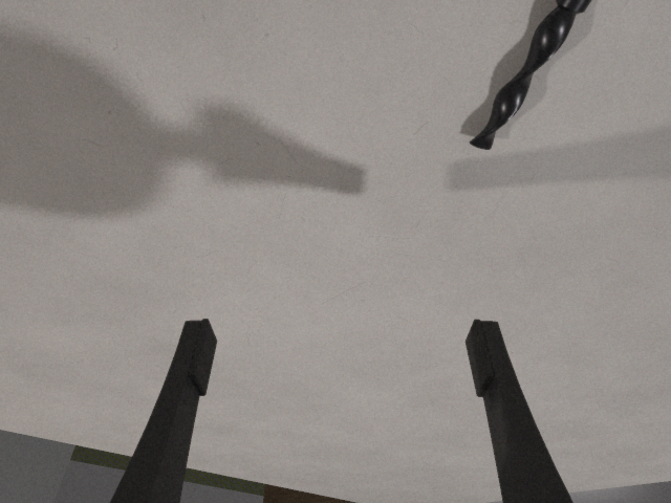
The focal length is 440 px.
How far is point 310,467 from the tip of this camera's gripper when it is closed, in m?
0.41

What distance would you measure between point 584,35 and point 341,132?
67 mm

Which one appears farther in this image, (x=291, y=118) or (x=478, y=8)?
(x=291, y=118)

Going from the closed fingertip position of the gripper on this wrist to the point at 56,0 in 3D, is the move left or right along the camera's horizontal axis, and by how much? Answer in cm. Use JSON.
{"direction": "left", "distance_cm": 6.8}

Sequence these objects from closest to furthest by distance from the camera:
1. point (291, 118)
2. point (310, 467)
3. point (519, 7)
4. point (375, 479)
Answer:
point (519, 7)
point (291, 118)
point (310, 467)
point (375, 479)

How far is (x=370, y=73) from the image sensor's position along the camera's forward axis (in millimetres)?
117

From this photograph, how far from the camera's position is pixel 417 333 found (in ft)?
0.75

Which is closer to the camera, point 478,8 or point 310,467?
point 478,8

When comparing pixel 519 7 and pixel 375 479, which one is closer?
pixel 519 7

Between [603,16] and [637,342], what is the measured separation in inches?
7.45

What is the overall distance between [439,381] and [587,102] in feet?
0.66

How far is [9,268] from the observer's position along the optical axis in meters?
0.19

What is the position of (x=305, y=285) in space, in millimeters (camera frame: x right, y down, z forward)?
(-13, 15, 197)

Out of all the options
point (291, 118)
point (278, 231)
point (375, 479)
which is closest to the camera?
point (291, 118)

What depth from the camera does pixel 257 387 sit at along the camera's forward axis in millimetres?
294

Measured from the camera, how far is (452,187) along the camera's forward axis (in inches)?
5.82

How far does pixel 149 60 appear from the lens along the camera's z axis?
11.6 cm

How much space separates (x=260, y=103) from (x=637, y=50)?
0.10 m

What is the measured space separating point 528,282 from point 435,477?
38.5 cm

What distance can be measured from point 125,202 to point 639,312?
0.757ft

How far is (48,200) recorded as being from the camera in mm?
158

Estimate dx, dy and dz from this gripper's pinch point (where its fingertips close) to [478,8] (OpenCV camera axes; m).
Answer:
(0.032, -0.079, -0.017)

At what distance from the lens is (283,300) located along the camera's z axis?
0.21 meters

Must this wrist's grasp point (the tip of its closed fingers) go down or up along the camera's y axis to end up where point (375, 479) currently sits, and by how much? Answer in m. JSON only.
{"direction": "down", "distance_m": 0.243}

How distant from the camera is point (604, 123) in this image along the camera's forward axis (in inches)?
4.99

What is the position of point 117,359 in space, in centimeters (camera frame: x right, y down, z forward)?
(-13.2, 6.6, 26.5)

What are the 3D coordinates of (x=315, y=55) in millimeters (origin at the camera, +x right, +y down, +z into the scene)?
(-5, -51, 113)
